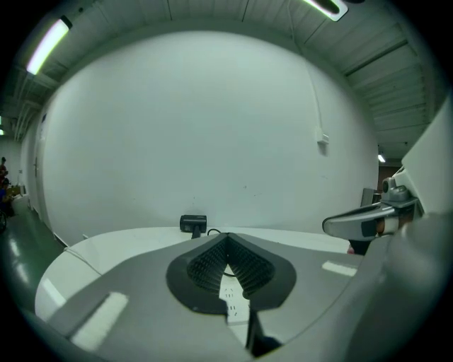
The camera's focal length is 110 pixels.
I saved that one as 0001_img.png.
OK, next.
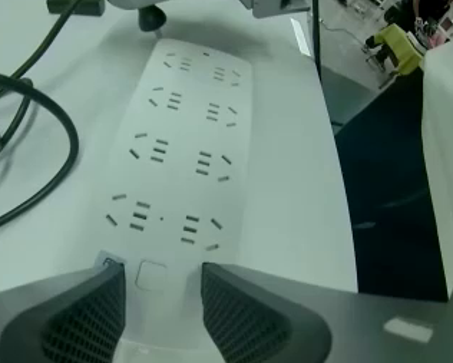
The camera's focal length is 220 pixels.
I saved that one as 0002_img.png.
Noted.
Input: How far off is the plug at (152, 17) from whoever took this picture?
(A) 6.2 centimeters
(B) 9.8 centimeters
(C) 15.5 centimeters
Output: C
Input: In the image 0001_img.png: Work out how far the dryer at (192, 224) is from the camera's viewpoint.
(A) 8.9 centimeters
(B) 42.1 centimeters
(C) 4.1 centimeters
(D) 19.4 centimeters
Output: B
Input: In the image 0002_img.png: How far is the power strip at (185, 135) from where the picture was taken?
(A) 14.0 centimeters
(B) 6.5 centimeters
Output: A
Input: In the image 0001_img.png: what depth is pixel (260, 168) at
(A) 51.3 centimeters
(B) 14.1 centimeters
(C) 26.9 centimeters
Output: A
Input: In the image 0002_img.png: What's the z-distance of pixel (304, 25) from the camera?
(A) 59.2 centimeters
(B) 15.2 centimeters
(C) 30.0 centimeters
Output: C
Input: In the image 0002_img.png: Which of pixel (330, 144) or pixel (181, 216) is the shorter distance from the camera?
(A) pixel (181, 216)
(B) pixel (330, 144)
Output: A
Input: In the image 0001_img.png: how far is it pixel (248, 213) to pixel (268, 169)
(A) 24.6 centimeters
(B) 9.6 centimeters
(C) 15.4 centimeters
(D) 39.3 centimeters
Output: A
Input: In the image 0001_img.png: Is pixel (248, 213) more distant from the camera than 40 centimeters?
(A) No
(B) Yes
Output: B
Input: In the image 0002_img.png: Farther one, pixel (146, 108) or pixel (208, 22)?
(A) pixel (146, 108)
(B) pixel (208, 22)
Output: B
